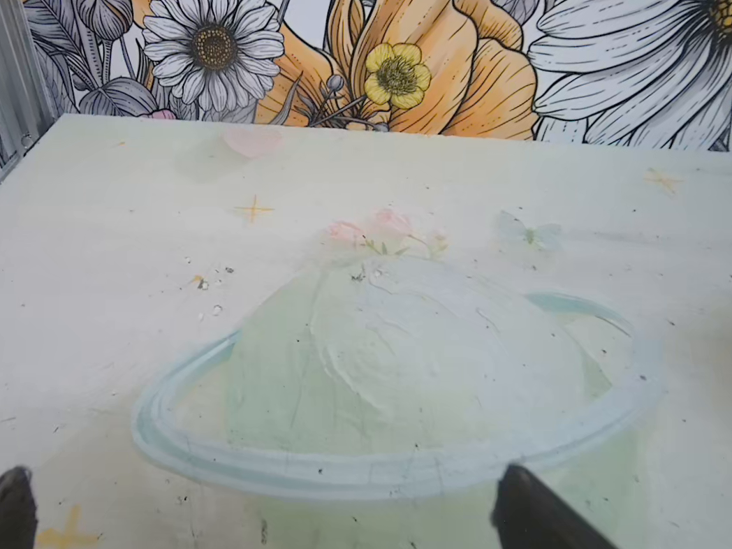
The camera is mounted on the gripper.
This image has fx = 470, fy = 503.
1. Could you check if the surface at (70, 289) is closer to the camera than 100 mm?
no
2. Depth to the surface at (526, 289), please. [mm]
318 mm
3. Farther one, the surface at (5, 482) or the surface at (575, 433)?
the surface at (575, 433)
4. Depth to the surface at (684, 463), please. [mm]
253 mm
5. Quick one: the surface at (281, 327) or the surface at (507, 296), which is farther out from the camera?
the surface at (507, 296)
